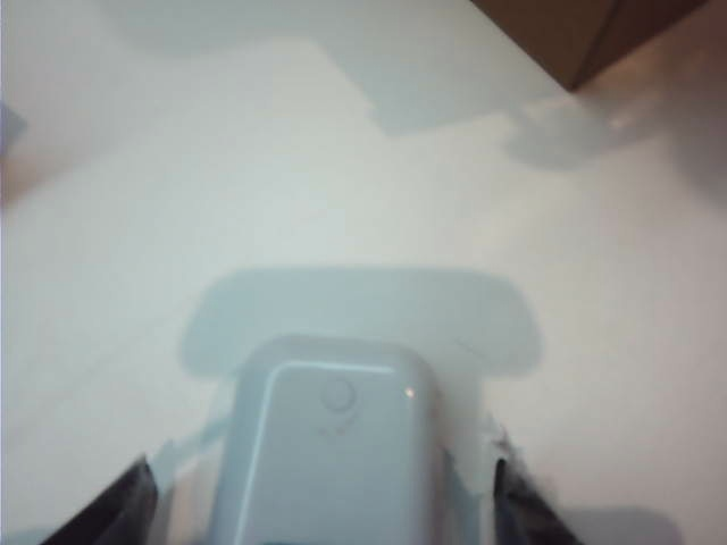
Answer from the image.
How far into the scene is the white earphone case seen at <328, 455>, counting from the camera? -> 3.8 inches.
